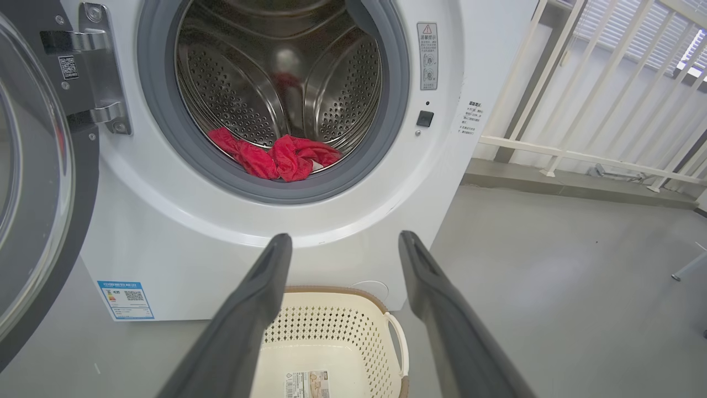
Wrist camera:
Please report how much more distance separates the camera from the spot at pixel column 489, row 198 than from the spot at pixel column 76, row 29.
Roughly 114.2 cm.

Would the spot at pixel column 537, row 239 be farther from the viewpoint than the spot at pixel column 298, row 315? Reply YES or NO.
YES.

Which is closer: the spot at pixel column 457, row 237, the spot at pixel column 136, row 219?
The spot at pixel column 136, row 219.

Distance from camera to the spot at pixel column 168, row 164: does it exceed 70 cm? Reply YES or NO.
NO.

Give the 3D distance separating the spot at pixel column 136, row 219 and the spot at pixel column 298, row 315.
Roughly 32.6 cm.

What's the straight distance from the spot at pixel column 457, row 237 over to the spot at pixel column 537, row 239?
Roughly 44.5 cm.

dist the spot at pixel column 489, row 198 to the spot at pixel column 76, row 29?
Roughly 151.5 cm.

